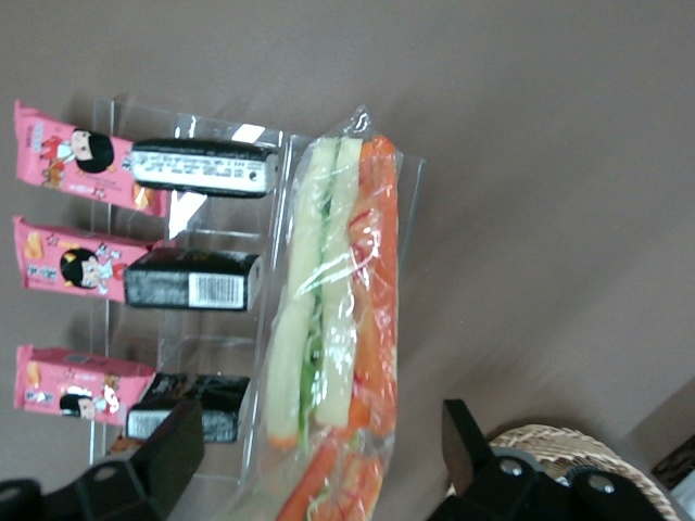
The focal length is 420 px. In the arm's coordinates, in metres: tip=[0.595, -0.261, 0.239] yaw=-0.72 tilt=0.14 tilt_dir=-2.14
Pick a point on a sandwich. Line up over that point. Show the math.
Sandwich: pixel (331, 337)
Where the gripper would land: (328, 373)
Error right in the picture ≈ 0.002 m
Error up in the picture ≈ 0.015 m
Picture right, in the arm's axes = (cos(yaw), sin(yaw)) = (cos(-0.72), sin(-0.72)) = (0.752, -0.659)
Picture up, in the arm's axes = (-sin(yaw), cos(yaw)) = (0.659, 0.752)
Move = error right × picture right + error up × picture up = 0.002 × (0.752, -0.659) + 0.015 × (0.659, 0.752) = (0.011, 0.010) m
New position = tip + move = (0.595, -0.261) + (0.011, 0.010) = (0.606, -0.251) m
Distance to move = √(0.011² + 0.010²) = 0.015 m
Lined up before the move (within 0.02 m)? 0.015 < 0.02, so yes
